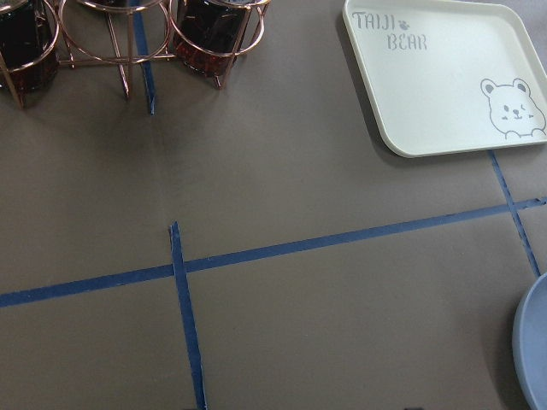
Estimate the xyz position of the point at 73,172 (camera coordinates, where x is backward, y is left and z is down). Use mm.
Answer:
(-335, 169, -30)

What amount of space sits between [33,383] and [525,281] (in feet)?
1.618

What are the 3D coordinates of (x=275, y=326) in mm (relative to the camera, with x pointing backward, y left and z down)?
(-349, -1, 105)

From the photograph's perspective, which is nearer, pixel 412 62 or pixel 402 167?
pixel 402 167

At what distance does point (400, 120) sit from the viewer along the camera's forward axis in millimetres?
464

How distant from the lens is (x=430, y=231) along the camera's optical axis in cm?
43.4

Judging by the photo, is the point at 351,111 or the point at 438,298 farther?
the point at 351,111

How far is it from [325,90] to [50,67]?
270mm

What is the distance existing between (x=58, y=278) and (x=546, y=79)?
26.04 inches

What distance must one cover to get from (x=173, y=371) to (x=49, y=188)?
17.9cm

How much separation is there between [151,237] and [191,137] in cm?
10.2

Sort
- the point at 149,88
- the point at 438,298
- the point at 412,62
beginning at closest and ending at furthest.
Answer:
the point at 149,88
the point at 438,298
the point at 412,62

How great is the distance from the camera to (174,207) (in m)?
0.352

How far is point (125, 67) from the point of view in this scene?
1.239 feet

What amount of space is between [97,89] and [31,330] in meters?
0.212

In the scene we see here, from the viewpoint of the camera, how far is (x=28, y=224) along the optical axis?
0.312 meters

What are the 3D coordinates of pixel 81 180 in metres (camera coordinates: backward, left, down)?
(-0.335, 0.162, -0.023)

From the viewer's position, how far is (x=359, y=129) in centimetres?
44.4

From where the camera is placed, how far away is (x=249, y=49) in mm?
377

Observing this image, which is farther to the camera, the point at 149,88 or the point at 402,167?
the point at 402,167

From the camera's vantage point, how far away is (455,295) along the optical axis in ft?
1.375

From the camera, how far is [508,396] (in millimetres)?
402

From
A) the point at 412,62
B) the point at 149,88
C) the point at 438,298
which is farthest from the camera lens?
the point at 412,62
